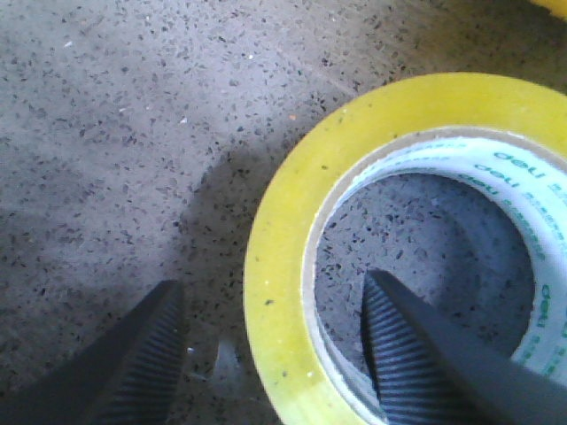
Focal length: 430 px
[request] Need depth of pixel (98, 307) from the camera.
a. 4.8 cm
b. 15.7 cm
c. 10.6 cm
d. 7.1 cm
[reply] b. 15.7 cm
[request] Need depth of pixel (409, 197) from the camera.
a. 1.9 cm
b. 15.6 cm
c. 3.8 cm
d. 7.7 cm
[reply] b. 15.6 cm
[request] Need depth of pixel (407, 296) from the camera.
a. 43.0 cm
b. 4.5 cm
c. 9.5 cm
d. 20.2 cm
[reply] c. 9.5 cm
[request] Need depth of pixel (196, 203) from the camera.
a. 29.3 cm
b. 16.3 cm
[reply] b. 16.3 cm
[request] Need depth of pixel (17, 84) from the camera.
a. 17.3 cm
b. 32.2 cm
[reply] a. 17.3 cm
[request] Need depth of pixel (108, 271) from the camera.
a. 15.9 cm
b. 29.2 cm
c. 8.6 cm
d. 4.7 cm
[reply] a. 15.9 cm
